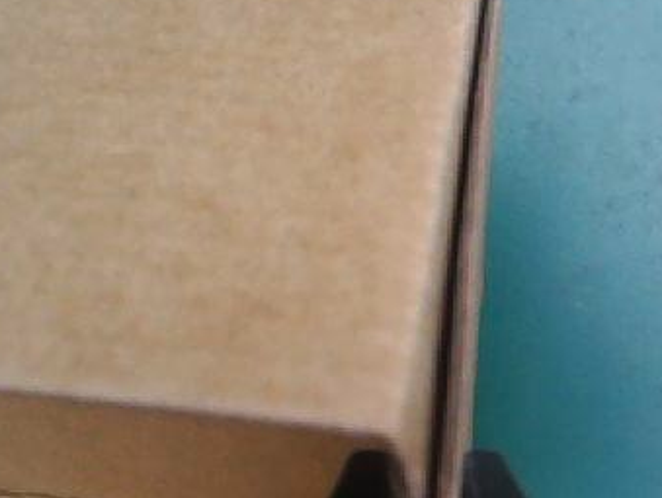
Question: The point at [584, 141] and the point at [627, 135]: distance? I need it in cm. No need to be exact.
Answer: 1 centimetre.

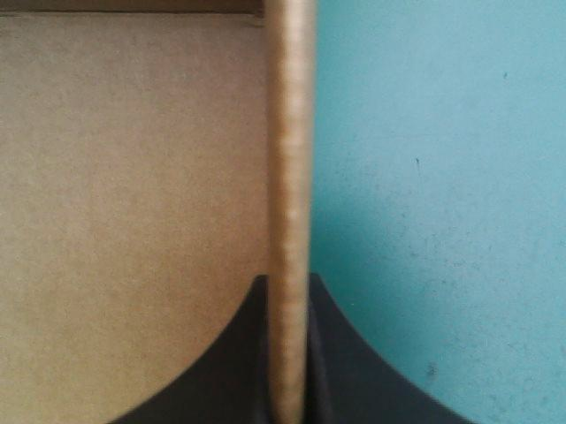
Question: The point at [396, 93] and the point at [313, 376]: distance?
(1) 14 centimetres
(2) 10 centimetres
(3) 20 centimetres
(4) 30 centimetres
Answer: (4) 30 centimetres

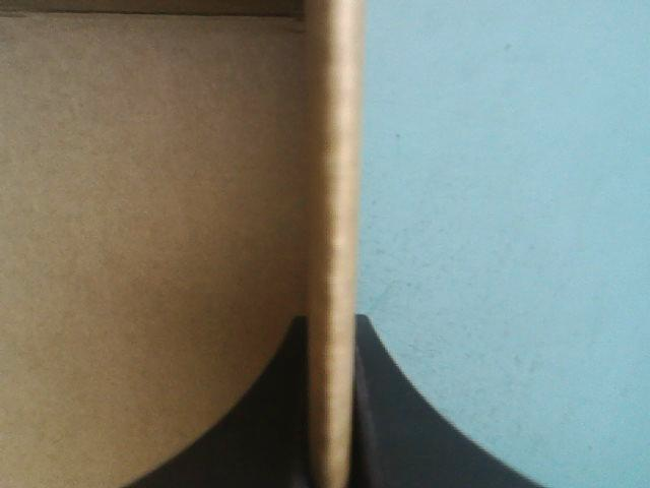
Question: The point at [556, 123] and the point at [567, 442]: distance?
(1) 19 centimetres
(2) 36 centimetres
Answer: (1) 19 centimetres

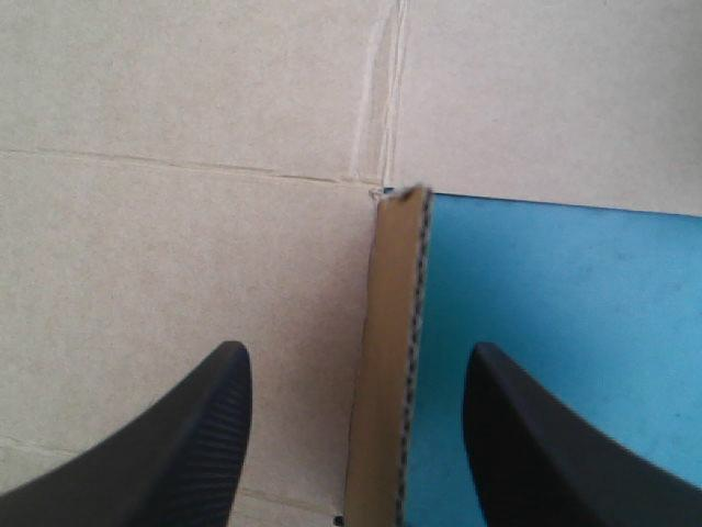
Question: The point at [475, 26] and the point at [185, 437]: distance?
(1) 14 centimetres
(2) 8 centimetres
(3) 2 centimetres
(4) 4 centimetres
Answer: (1) 14 centimetres

